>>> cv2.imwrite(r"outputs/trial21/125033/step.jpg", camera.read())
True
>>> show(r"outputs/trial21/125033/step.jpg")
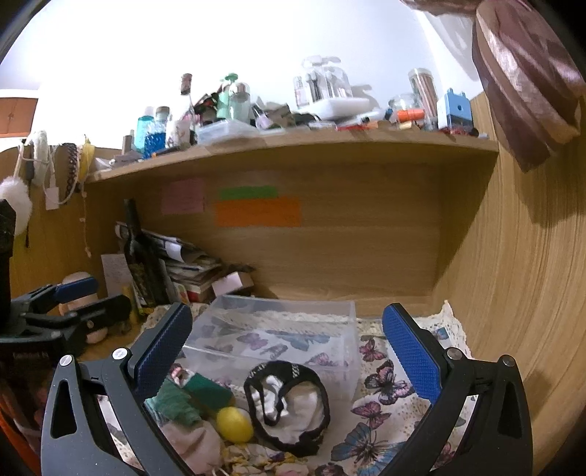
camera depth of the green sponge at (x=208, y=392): 9.1 in
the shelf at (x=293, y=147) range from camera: 10.2 in
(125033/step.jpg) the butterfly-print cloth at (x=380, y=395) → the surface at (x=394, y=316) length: 9.8 in
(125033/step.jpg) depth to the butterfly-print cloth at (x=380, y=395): 9.6 in
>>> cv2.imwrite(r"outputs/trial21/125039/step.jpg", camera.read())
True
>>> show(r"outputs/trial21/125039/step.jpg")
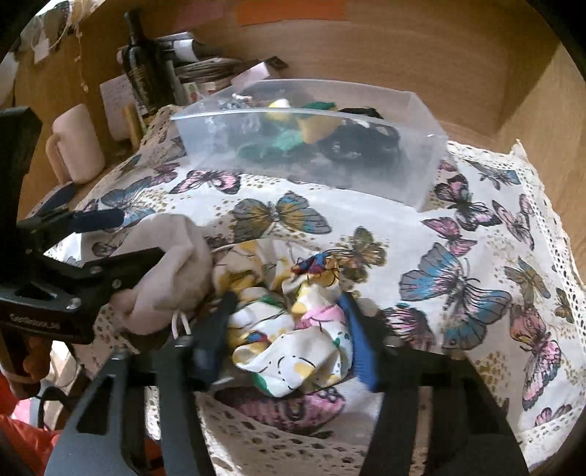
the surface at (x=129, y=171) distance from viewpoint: 9.4 in
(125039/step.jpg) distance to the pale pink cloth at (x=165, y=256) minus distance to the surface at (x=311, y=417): 1.5 in
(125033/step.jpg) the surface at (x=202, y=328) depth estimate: 13.8 in
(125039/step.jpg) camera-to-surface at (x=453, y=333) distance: 3.8 in
